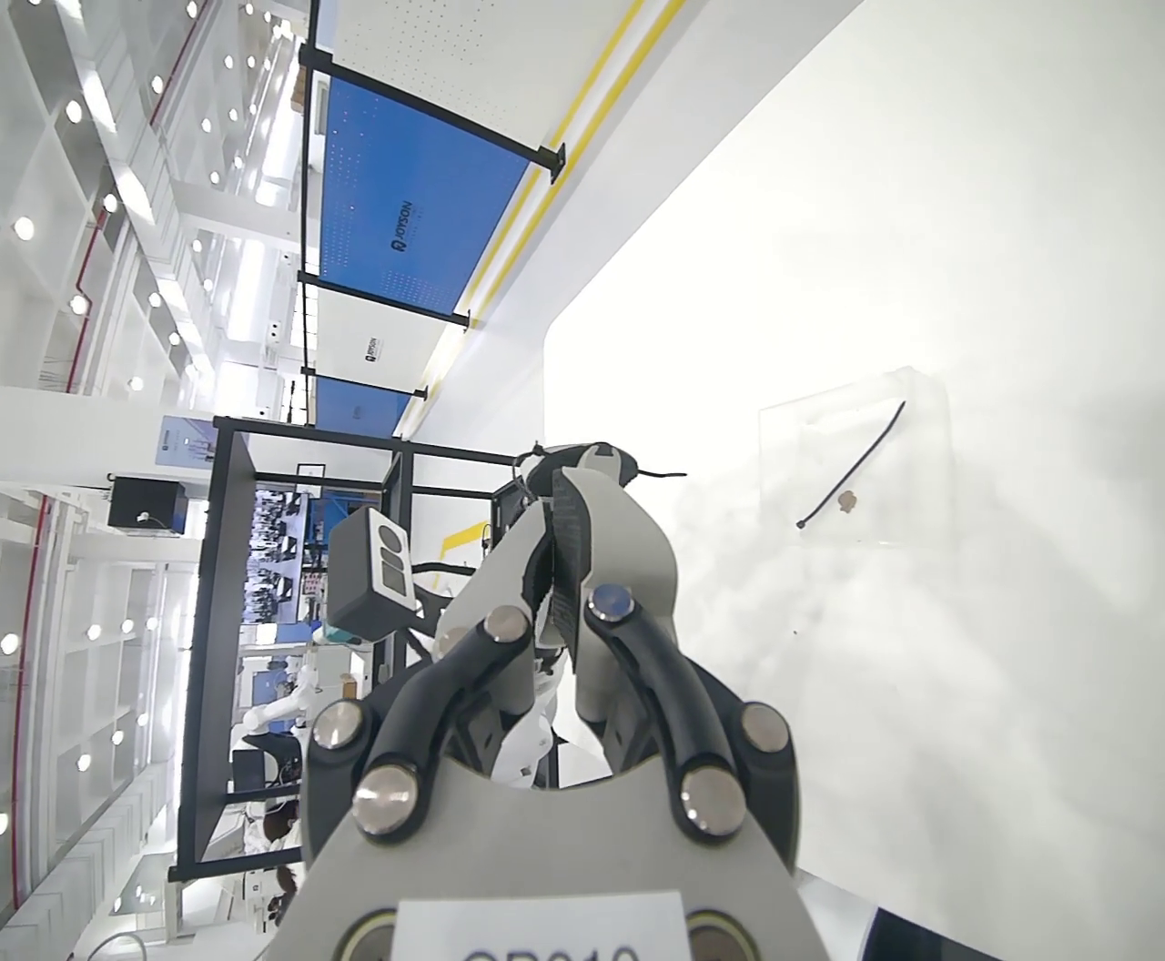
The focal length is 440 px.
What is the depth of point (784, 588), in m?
0.318
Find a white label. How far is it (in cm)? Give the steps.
Position in the image: (612, 925)
Edges: (396, 926), (685, 926)
Span in pixels = 685 - 396 = 289 px
Physical span ≈ 3.3 cm
Distance = focal length × physical span / span in pixels = 440 × 3.3 / 289 = 5.0 cm
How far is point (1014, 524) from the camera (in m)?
0.205
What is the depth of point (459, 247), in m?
2.742
